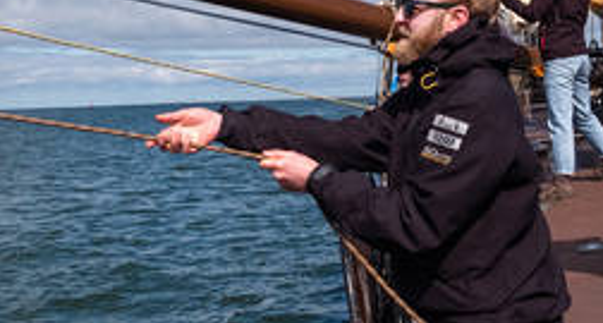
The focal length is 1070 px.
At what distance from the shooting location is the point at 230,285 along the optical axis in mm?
14856

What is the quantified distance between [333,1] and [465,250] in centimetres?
385

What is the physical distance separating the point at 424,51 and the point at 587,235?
379 centimetres

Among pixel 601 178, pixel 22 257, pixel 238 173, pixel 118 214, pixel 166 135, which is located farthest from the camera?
pixel 238 173

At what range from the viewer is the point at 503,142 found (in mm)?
2719

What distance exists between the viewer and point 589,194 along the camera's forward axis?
787 cm

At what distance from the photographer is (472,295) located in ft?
9.31

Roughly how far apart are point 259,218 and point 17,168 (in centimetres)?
2404

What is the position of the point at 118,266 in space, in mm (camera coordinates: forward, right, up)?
(16581, -2807, -1624)

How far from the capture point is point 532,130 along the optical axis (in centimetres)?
1266

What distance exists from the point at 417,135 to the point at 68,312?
35.7 feet

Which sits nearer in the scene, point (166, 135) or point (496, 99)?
point (496, 99)

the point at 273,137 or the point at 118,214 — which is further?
the point at 118,214

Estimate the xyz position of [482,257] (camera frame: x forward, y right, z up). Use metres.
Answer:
(2.82, 0.48, -0.25)

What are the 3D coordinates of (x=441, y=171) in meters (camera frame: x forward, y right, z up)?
(2.70, 0.35, -0.02)

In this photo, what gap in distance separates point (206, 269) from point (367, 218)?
45.2 ft

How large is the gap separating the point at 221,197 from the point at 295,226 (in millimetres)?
7583

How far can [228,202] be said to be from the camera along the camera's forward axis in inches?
1093

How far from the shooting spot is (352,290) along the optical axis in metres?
8.82

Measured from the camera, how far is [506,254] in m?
2.84

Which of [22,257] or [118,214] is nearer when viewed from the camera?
[22,257]

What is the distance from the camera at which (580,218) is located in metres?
6.92

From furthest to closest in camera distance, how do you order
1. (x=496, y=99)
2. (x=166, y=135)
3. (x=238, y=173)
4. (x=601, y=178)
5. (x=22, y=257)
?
(x=238, y=173)
(x=22, y=257)
(x=601, y=178)
(x=166, y=135)
(x=496, y=99)
